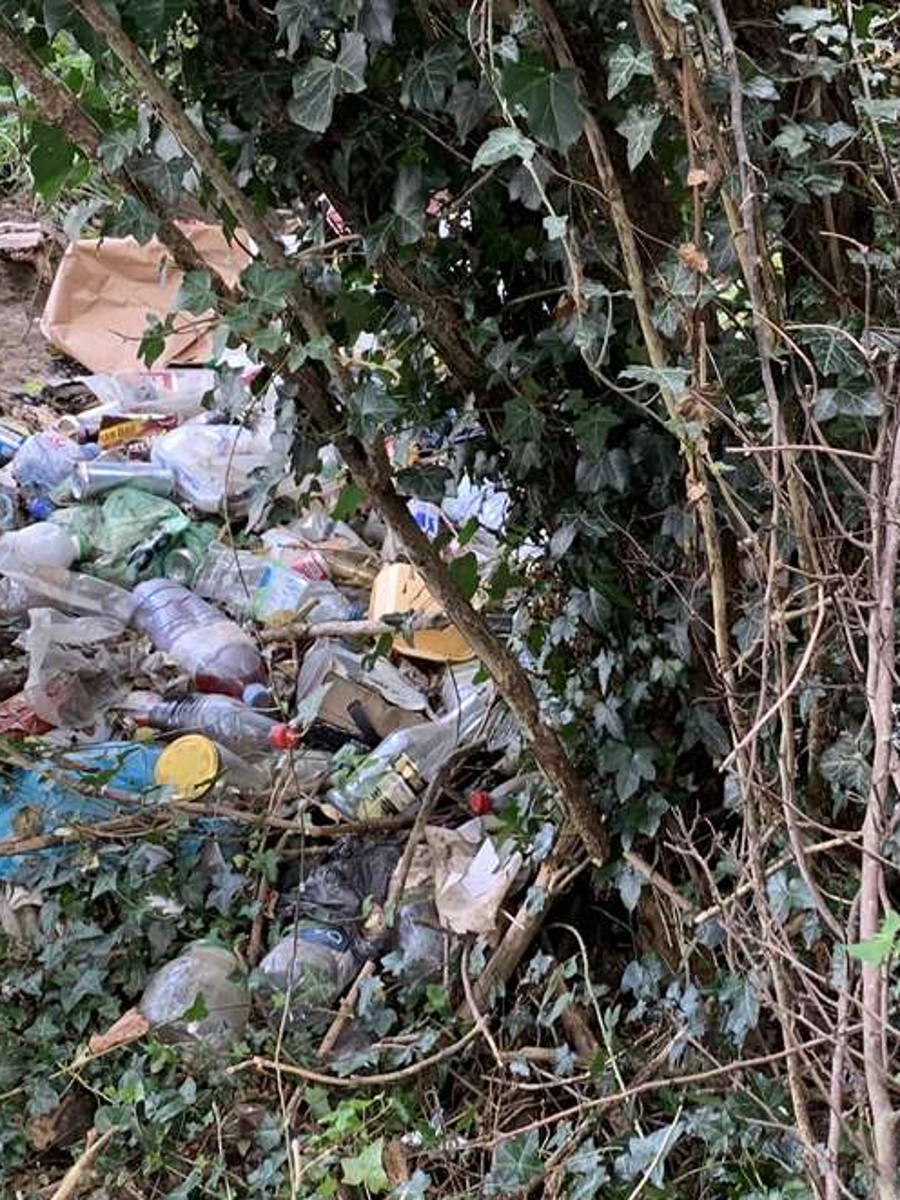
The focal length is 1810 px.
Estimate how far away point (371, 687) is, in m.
3.674
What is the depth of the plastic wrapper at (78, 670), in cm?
368.9
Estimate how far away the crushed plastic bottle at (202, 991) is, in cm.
302.1
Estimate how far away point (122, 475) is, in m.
4.422
